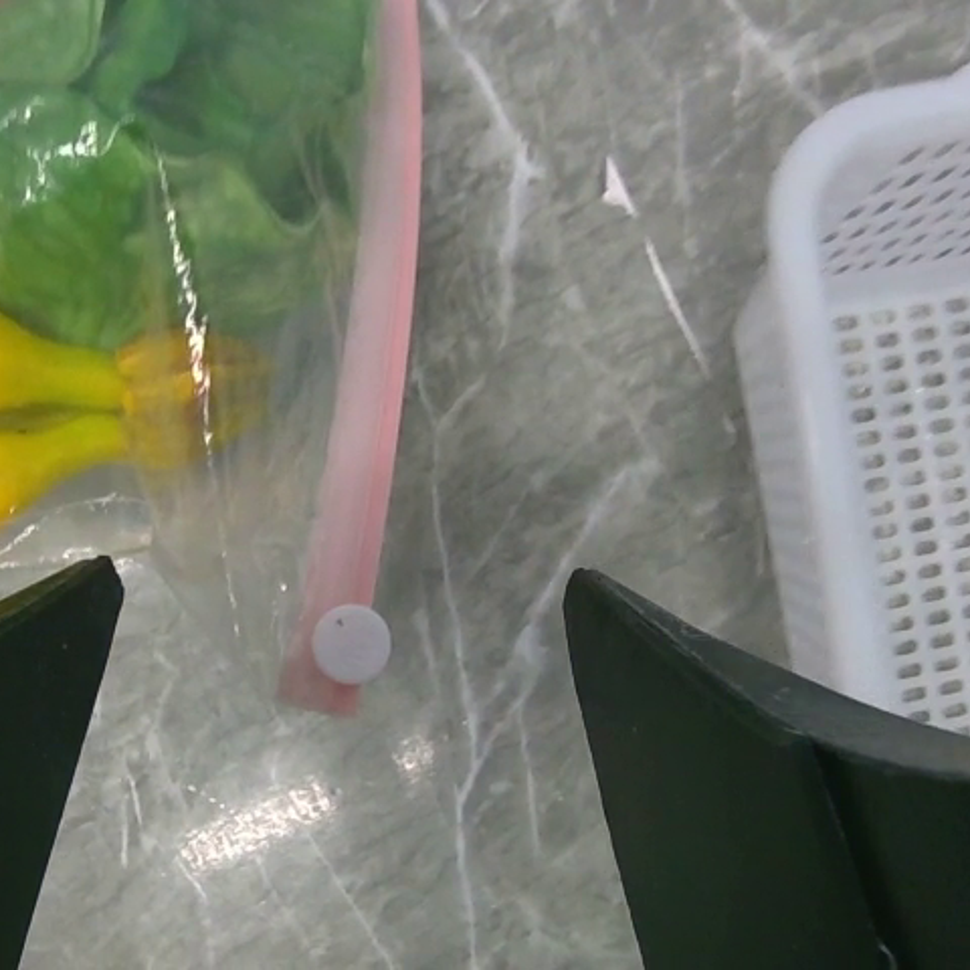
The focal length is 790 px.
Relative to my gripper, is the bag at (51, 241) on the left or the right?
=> left
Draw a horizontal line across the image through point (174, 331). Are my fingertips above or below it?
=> below
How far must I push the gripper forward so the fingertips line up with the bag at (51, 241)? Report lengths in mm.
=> around 67 millimetres
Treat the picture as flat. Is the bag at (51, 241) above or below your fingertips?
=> above
